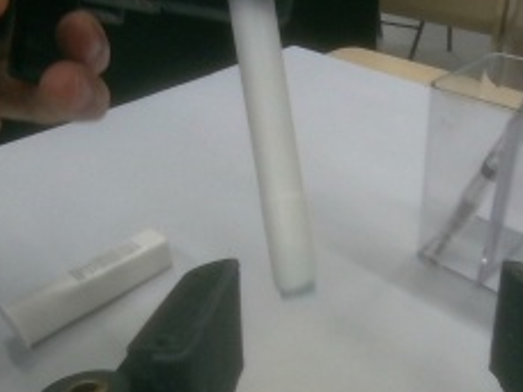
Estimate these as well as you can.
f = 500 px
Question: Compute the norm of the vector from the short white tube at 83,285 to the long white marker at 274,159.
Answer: The distance is about 16.9 centimeters.

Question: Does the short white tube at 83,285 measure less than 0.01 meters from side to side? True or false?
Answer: False.

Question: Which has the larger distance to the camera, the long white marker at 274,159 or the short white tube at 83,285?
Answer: The short white tube is more distant.

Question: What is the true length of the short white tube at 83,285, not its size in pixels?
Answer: Estimated 8.9 centimeters.

